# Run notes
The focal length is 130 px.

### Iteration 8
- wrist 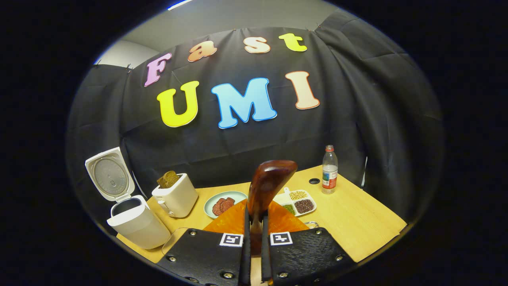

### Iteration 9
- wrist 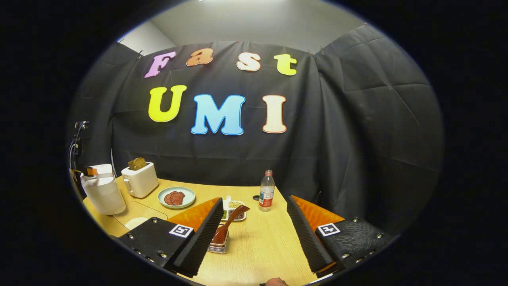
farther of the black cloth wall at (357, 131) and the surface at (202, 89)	the surface at (202, 89)
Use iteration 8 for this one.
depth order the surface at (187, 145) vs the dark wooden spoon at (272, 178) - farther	the surface at (187, 145)
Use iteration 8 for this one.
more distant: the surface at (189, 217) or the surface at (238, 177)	the surface at (238, 177)
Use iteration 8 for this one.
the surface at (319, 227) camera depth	27.7 cm
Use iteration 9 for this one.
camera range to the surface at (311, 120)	79.0 cm
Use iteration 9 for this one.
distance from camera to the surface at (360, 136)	49.0 cm
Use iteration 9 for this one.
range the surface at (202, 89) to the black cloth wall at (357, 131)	99.5 cm
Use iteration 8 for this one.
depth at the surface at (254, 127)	72.2 cm
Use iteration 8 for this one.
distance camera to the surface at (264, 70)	66.4 cm
